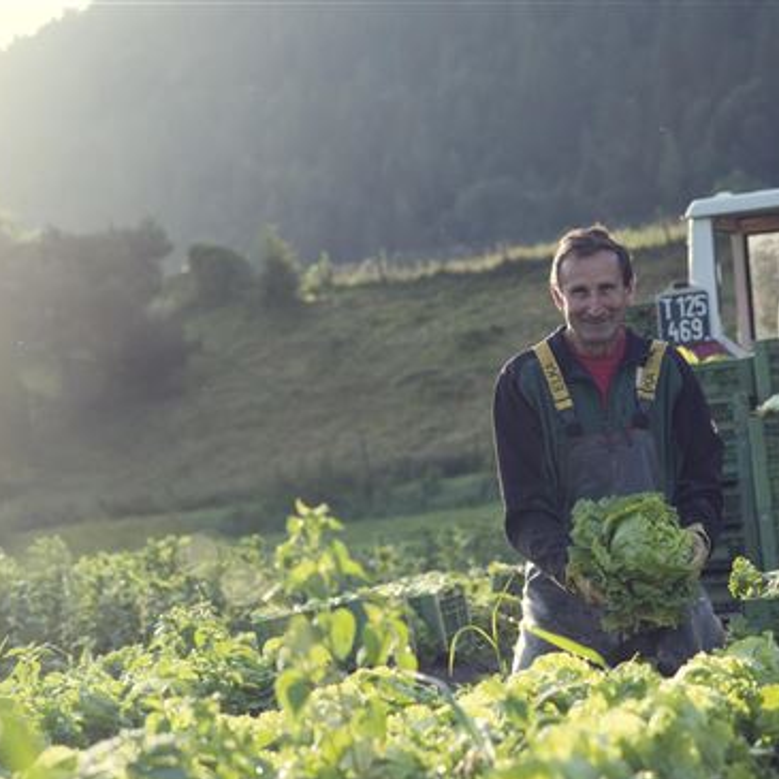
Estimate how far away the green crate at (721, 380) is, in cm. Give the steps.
Opposite edges: (700, 382), (754, 382)
Physical size ≈ 30.3 cm
Apparent size = 754 - 700 = 54 px
Focal length ≈ 1800 px
Depth = focal length × physical size / apparent size = 1800 × 30.3 / 54 = 1010.0 cm
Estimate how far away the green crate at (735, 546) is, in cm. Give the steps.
Opposite edges: (707, 558), (760, 558)
Physical size ≈ 28.1 cm
Apparent size = 760 - 707 = 53 px
Depth = focal length × physical size / apparent size = 1800 × 28.1 / 53 = 954.3 cm
